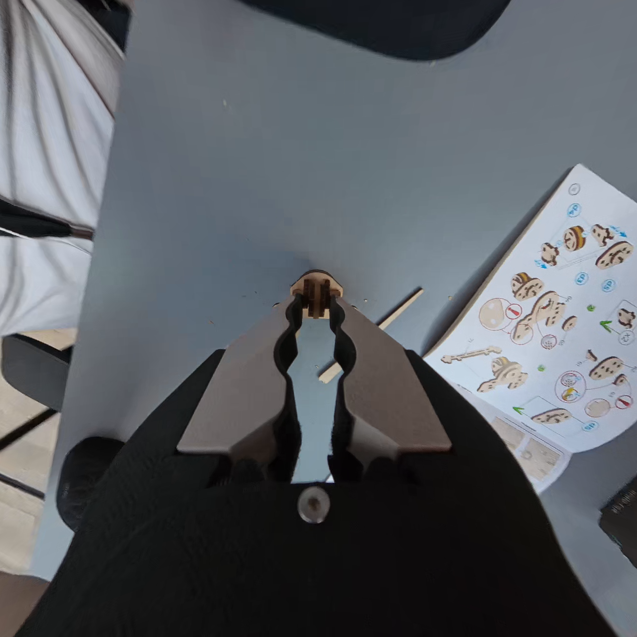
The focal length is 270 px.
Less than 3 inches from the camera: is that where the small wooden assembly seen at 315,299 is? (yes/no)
No.
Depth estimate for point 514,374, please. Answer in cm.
About 18.9 centimetres.
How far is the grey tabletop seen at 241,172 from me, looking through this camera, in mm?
About 182 millimetres.
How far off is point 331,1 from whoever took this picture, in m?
About 0.138 metres.
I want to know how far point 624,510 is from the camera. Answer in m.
About 0.205 metres.
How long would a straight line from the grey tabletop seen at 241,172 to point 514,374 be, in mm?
About 236 millimetres.
